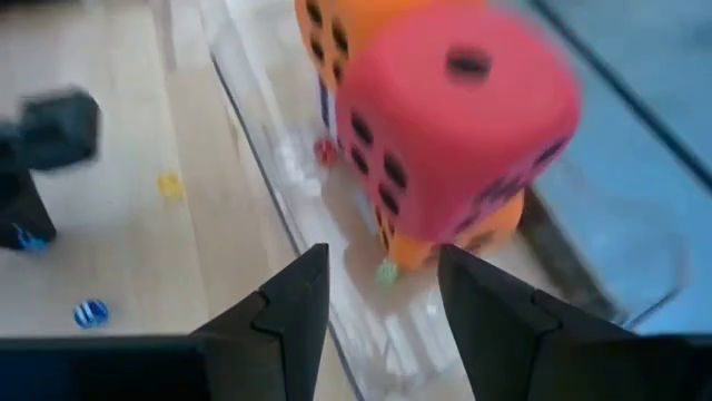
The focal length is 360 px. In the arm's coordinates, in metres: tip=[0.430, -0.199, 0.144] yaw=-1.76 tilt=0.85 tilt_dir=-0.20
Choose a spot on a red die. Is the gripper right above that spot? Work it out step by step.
Red die: pixel (456, 106)
Where the gripper would land: (368, 332)
Error right in the image: about 0.025 m
Error up in the image: about 0.054 m
Image right, in the arm's axes = (cos(yaw), sin(yaw)) = (cos(-1.76), sin(-1.76)) = (-0.188, -0.982)
Image up, in the arm's axes = (-sin(yaw), cos(yaw)) = (0.982, -0.188)
Move = error right * image right + error up * image up = 0.025 * (-0.188, -0.982) + 0.054 * (0.982, -0.188) = (0.048, -0.035) m
Target = tip + move = (0.430, -0.199) + (0.048, -0.035) = (0.478, -0.234) m
Distance to move = sqrt(0.048^2 + (-0.035)^2) = 0.059 m
Lined up (within 0.02 m)? 0.059 >= 0.02, so no
